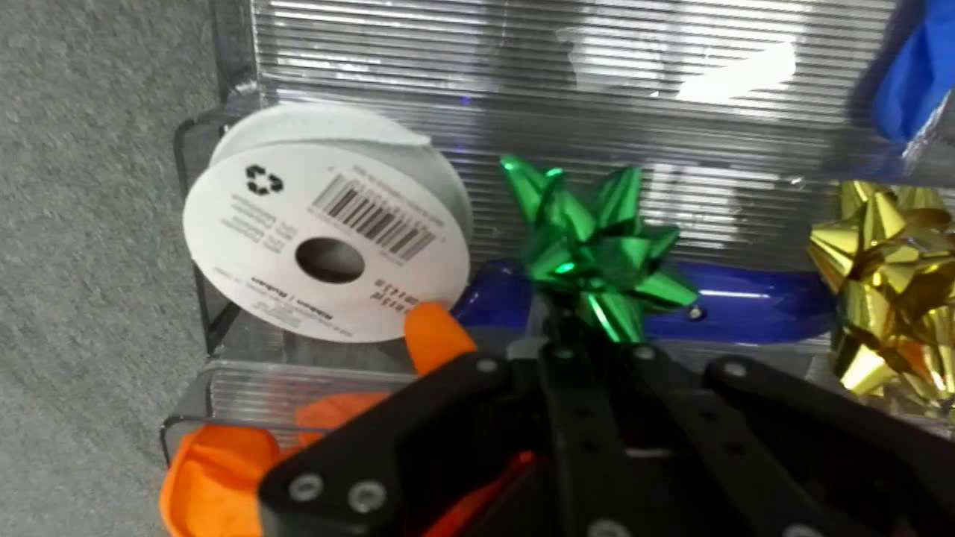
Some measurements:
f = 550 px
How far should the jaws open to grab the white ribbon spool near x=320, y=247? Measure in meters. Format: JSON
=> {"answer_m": 0.074}
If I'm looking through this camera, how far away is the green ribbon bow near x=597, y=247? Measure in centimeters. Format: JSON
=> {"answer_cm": 13.8}
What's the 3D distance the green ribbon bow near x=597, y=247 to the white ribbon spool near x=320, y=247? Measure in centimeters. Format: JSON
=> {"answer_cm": 7.7}
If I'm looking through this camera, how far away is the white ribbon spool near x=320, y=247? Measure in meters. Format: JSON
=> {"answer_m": 0.156}
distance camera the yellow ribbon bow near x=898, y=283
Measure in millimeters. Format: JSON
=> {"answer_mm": 155}
